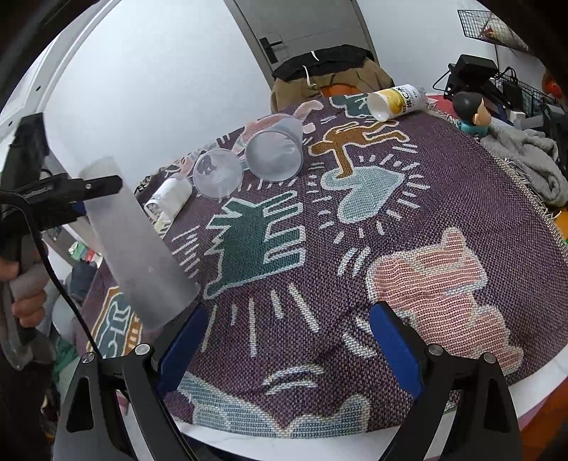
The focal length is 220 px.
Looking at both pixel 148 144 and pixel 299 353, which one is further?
pixel 148 144

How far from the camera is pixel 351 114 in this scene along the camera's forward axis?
0.415 metres

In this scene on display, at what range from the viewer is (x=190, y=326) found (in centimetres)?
9.1

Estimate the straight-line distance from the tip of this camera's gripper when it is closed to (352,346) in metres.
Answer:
0.064

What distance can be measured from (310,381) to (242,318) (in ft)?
0.303

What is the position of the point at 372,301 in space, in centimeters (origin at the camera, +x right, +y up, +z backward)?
(6.4, -4.4, -15.4)

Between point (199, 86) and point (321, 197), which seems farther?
point (199, 86)

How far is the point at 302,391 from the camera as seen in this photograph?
0.139m

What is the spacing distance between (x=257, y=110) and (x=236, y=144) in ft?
4.331

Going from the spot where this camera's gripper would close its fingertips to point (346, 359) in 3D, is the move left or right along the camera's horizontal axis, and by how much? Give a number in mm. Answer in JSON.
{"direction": "right", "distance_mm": 43}

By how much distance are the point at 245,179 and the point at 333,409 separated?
14.47 inches

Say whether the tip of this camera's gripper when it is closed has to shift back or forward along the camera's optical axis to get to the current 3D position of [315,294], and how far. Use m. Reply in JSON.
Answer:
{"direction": "forward", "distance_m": 0.060}

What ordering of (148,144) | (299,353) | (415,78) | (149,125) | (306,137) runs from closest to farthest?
(299,353)
(306,137)
(415,78)
(149,125)
(148,144)

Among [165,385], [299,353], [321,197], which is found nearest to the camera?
[165,385]

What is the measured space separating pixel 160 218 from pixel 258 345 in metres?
0.384

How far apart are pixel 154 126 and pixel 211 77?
690 millimetres

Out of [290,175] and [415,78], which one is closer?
[290,175]

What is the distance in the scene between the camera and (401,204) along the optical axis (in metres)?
0.211

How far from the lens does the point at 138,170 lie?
72.06 inches

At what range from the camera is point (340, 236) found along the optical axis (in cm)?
22.1

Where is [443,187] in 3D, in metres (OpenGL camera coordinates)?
(0.181, 0.066, -0.201)

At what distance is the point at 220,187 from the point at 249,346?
26.7 centimetres

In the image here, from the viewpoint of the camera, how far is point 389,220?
206 mm

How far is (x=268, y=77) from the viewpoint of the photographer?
1.298m

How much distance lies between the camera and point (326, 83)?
32.58 inches

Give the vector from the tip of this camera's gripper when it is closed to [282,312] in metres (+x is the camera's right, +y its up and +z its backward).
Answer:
(-0.006, -0.026, -0.063)

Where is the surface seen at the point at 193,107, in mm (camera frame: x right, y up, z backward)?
(-784, 1137, -1442)
